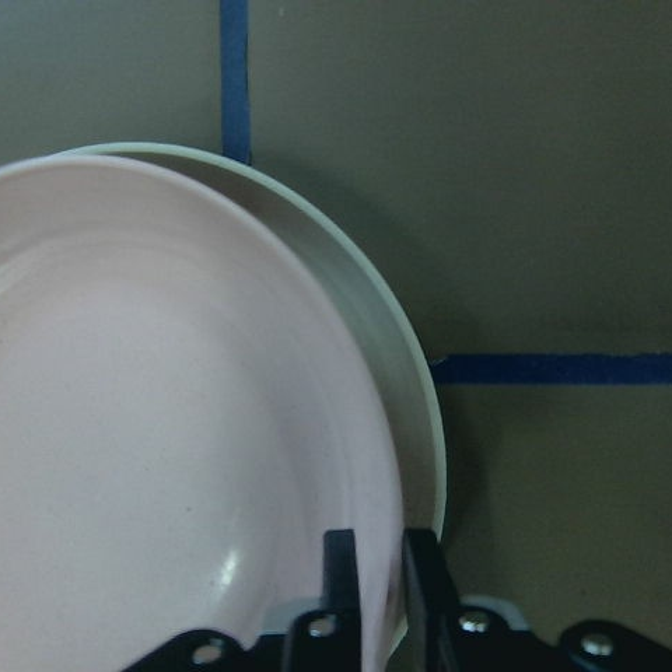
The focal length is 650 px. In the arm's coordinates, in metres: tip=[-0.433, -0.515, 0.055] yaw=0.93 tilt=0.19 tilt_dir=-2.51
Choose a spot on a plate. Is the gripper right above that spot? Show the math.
Plate: at (130, 419)
Where the gripper would land: (378, 562)
Offset right in the picture ≈ -0.084 m
Offset up in the picture ≈ 0.030 m
Picture right, in the arm's axes = (cos(yaw), sin(yaw)) = (cos(0.93), sin(0.93)) = (0.598, 0.802)
Picture up, in the arm's axes = (-sin(yaw), cos(yaw)) = (-0.802, 0.598)
Move = offset right · picture right + offset up · picture up = -0.084 · (0.598, 0.802) + 0.030 · (-0.802, 0.598) = (-0.074, -0.049) m
Target = tip + move = (-0.433, -0.515) + (-0.074, -0.049) = (-0.507, -0.564) m
Length of the move = √((-0.074)² + (-0.049)²) = 0.089 m
Lined up (within 0.02 m)? 0.089 ≥ 0.02, so no
